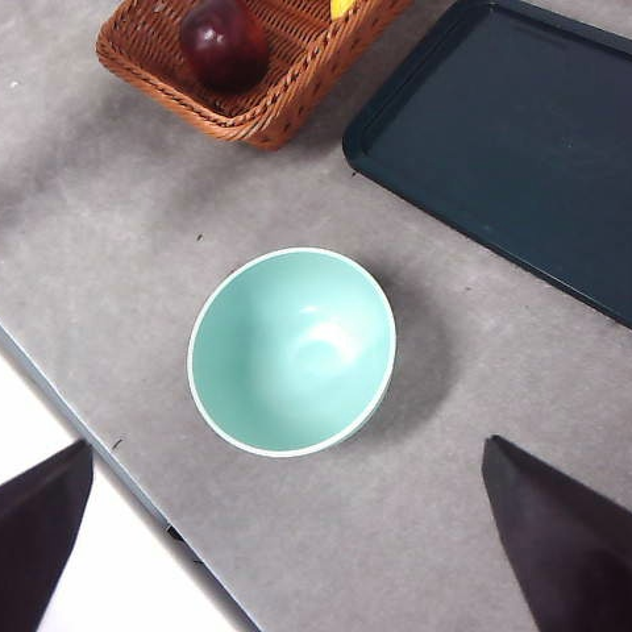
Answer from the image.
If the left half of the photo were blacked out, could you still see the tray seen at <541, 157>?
yes
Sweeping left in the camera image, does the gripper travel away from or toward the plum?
toward
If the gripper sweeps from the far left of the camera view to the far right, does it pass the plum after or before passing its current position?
before
